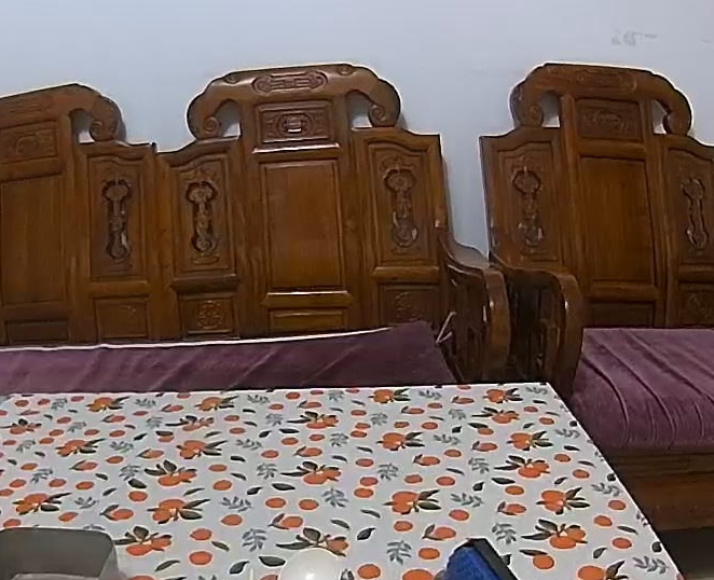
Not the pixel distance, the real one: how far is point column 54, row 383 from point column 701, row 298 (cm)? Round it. about 160 centimetres
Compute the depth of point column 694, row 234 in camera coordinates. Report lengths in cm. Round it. about 160 centimetres
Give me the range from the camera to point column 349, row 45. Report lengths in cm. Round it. about 159 centimetres
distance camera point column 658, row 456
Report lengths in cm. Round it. about 104 centimetres
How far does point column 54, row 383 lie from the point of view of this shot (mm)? about 1292 millimetres
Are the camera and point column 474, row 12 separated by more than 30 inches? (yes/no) yes
